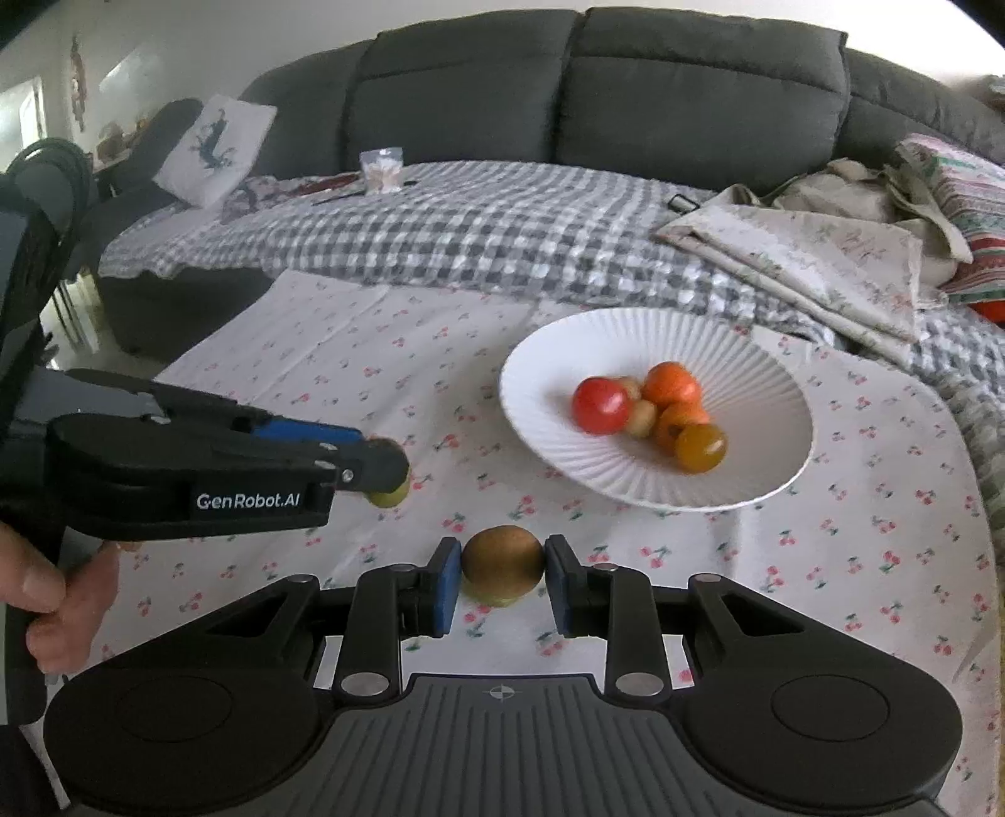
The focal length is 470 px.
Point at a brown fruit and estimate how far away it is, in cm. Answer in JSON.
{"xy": [500, 560], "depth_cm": 13.0}
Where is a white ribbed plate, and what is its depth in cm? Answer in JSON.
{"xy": [755, 401], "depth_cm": 30.4}
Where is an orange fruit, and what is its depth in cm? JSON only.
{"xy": [668, 384], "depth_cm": 30.3}
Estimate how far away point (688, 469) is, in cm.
26.4
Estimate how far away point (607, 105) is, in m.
0.76
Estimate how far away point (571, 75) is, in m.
0.79
